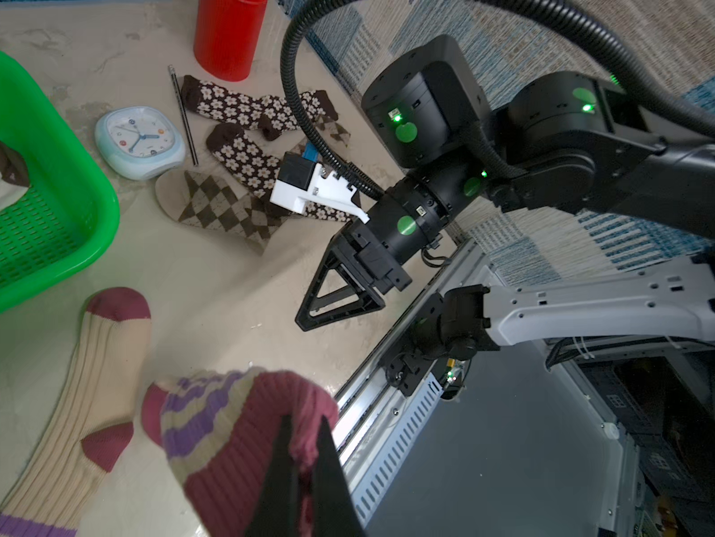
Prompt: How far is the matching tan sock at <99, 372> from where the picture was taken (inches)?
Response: 11.5 inches

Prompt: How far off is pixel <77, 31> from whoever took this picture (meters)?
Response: 0.393 meters

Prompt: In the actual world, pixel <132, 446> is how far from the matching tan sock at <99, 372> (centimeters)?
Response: 8.2 centimeters

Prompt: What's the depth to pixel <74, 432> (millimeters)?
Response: 267 millimeters

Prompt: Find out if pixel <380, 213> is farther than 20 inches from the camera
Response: no

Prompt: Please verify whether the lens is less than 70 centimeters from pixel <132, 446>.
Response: yes

